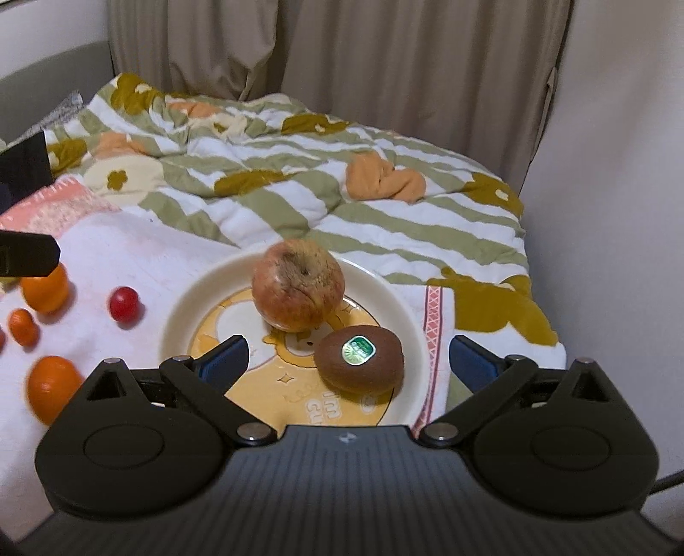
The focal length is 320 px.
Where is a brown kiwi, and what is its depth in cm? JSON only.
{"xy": [359, 357], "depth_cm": 20.2}
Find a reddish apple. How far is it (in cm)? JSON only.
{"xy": [297, 285], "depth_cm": 21.8}
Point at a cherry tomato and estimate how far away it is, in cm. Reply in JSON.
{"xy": [124, 303], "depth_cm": 22.6}
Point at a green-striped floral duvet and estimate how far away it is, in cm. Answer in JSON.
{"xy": [299, 180], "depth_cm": 70.7}
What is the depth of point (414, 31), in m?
0.950
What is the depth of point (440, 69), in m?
1.047
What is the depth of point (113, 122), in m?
0.846
